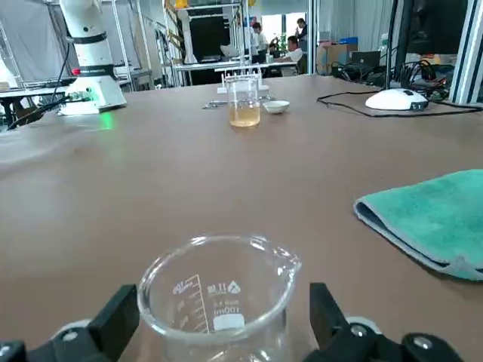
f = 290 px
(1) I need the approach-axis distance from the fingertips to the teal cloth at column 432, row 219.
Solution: ~8.6 centimetres
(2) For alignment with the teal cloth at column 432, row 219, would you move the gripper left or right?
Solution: Right
